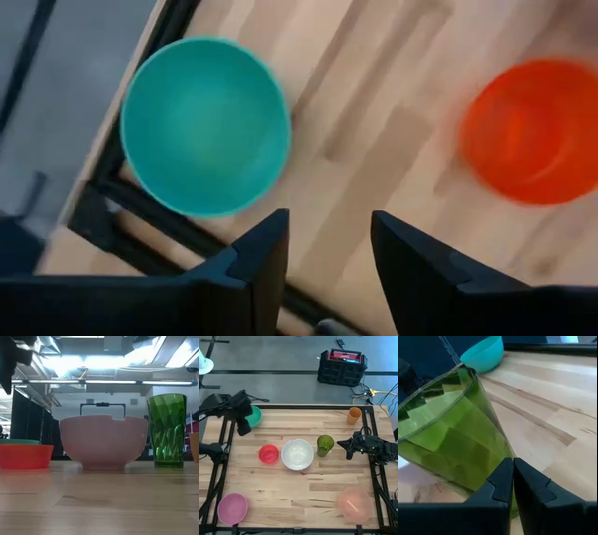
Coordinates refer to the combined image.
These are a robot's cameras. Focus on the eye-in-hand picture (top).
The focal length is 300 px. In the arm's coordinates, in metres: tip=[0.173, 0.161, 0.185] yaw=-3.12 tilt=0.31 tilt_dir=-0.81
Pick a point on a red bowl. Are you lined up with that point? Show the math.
Red bowl: at (528, 131)
Where the gripper would land: (354, 167)
Gap right in the picture ≈ 0.154 m
Gap up in the picture ≈ 0.036 m
Picture right, in the arm's axes = (cos(yaw), sin(yaw)) = (cos(-3.12), sin(-3.12)) = (-1.000, -0.022)
Picture up, in the arm's axes = (-sin(yaw), cos(yaw)) = (0.022, -1.000)
Move = gap right × picture right + gap up × picture up = 0.154 × (-1.000, -0.022) + 0.036 × (0.022, -1.000) = (-0.153, -0.039) m
Goal = tip + move = (0.173, 0.161) + (-0.153, -0.039) = (0.020, 0.122) m
Length of the move = √((-0.153)² + (-0.039)²) = 0.158 m
Lined up (within 0.02 m)? 0.158 ≥ 0.02, so no
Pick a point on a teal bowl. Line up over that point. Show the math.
Teal bowl: at (203, 126)
Where the gripper would land: (354, 167)
Gap right in the picture ≈ -0.154 m
Gap up in the picture ≈ 0.041 m
Picture right, in the arm's axes = (cos(yaw), sin(yaw)) = (cos(-3.12), sin(-3.12)) = (-1.000, -0.022)
Picture up, in the arm's axes = (-sin(yaw), cos(yaw)) = (0.022, -1.000)
Move = gap right × picture right + gap up × picture up = -0.154 × (-1.000, -0.022) + 0.041 × (0.022, -1.000) = (0.155, -0.038) m
Goal = tip + move = (0.173, 0.161) + (0.155, -0.038) = (0.328, 0.123) m
Length of the move = √(0.155² + (-0.038)²) = 0.160 m
Lined up before moving (within 0.02 m)? 0.160 ≥ 0.02, so no
